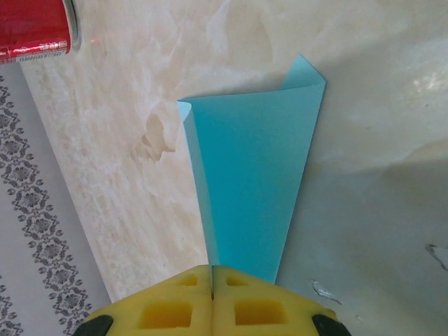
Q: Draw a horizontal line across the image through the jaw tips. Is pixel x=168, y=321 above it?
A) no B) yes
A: A) no
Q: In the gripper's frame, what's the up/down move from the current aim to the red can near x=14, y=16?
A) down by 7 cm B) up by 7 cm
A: B) up by 7 cm
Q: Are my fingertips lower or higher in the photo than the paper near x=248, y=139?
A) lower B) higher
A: A) lower
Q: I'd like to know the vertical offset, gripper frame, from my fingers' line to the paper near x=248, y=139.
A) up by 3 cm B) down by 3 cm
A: A) up by 3 cm
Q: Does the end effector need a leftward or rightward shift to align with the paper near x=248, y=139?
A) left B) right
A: B) right
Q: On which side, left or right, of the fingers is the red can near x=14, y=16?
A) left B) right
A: A) left
